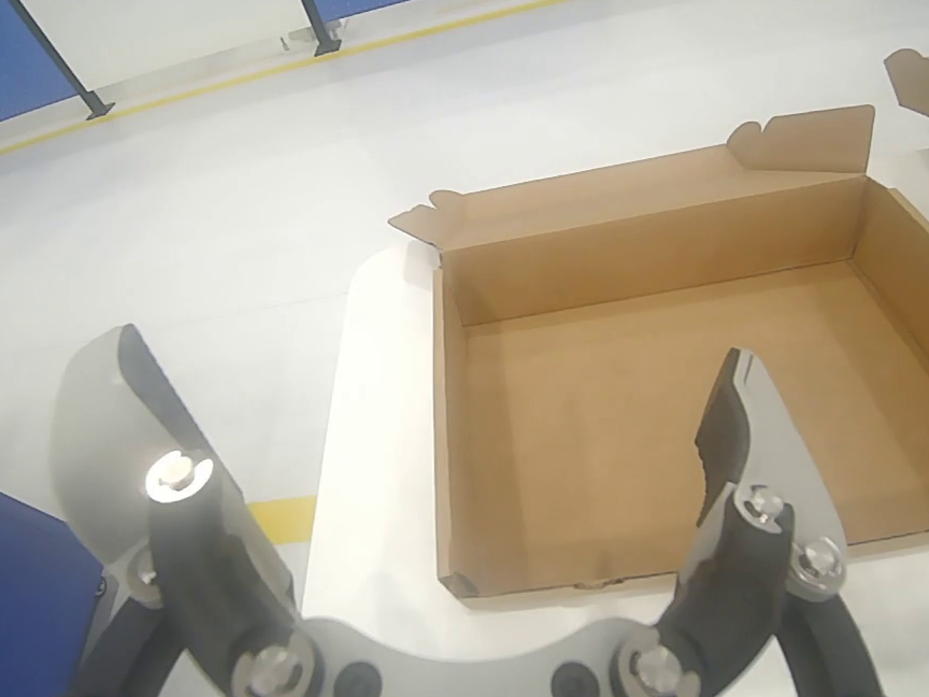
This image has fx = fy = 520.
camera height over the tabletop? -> 31.7 centimetres
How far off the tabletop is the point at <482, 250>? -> 6.3 centimetres
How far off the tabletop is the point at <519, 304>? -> 1.5 centimetres
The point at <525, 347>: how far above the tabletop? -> 0.0 centimetres
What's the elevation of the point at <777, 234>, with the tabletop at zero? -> 3.4 centimetres
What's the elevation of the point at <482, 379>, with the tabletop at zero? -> 0.0 centimetres
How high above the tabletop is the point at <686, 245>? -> 3.8 centimetres
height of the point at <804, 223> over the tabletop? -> 4.0 centimetres
